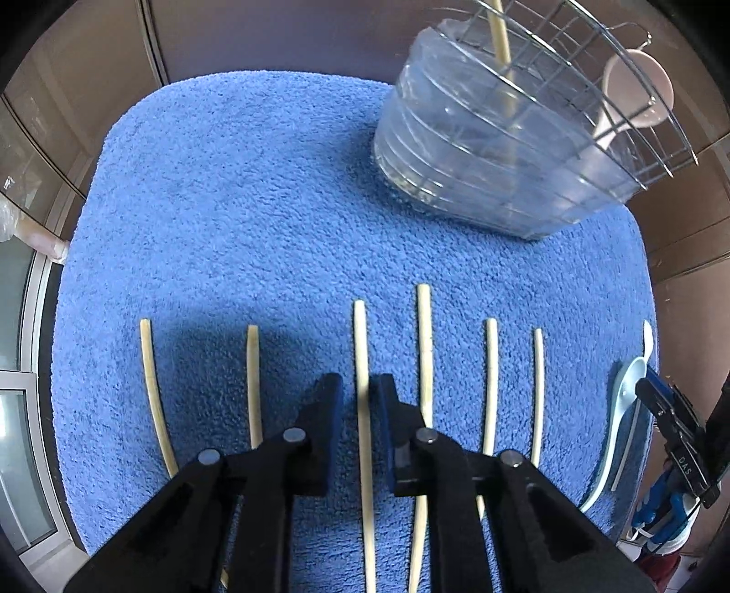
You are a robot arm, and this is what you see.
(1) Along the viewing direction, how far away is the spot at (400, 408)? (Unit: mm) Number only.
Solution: 93
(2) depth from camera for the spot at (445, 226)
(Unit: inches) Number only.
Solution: 6.1
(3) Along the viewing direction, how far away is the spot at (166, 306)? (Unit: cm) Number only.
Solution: 11.5
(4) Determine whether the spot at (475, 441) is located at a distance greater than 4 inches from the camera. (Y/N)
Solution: Y
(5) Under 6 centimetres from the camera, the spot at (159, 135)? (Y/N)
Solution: N
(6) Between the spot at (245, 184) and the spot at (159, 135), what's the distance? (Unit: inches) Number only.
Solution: 3.6
